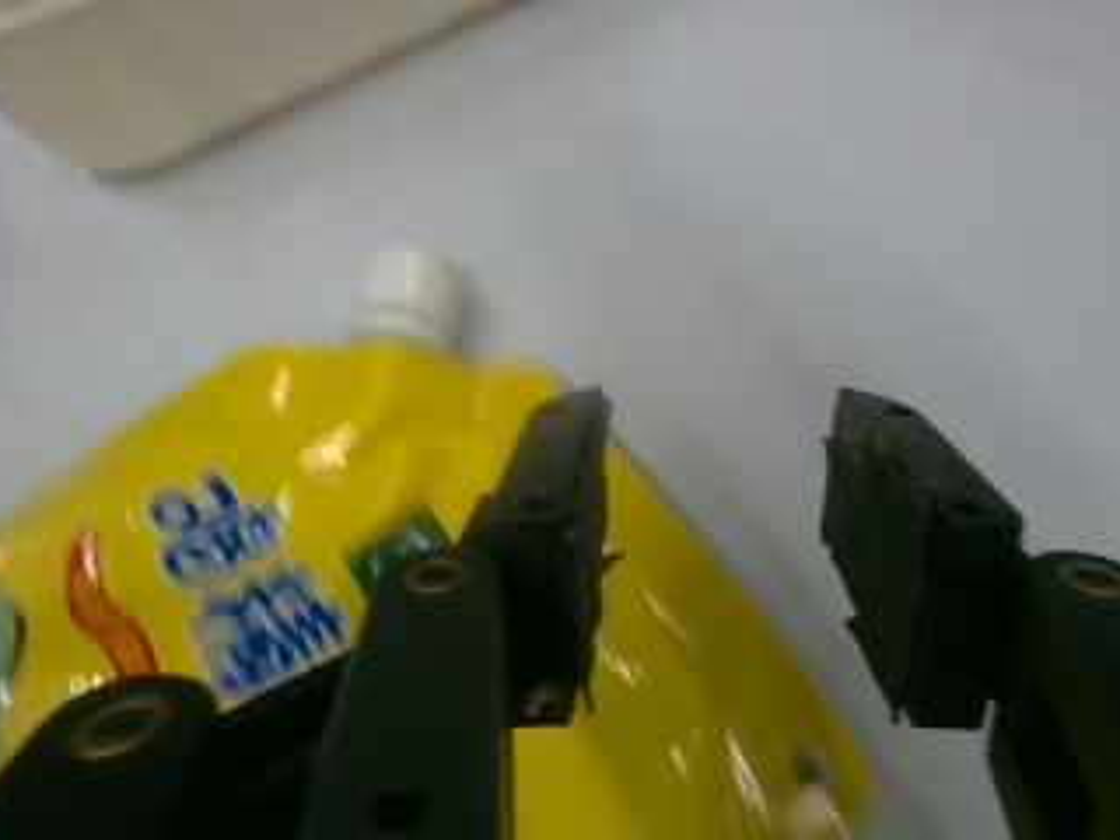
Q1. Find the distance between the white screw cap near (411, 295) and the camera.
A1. Looks like 16.8 cm.

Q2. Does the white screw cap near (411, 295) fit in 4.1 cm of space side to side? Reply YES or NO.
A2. YES

